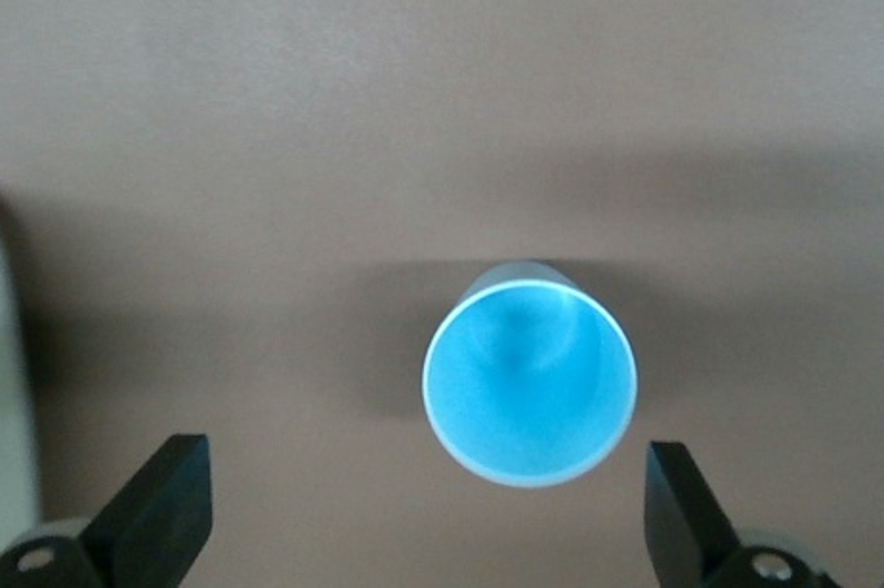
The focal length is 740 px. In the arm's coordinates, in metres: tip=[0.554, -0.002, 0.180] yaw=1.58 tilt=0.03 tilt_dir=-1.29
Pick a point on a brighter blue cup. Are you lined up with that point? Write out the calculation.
Brighter blue cup: at (531, 363)
Where the gripper would land: (463, 296)
Gap right in the picture ≈ 0.031 m
Gap up in the picture ≈ -0.031 m
Picture right, in the arm's axes = (cos(yaw), sin(yaw)) = (cos(1.58), sin(1.58)) = (-0.009, 1.000)
Picture up, in the arm's axes = (-sin(yaw), cos(yaw)) = (-1.000, -0.009)
Move = gap right × picture right + gap up × picture up = 0.031 × (-0.009, 1.000) + (-0.031) × (-1.000, -0.009) = (0.031, 0.031) m
Target = tip + move = (0.554, -0.002) + (0.031, 0.031) = (0.585, 0.029) m
Length of the move = √(0.031² + 0.031²) = 0.044 m
Lined up (within 0.02 m)? 0.044 ≥ 0.02, so no
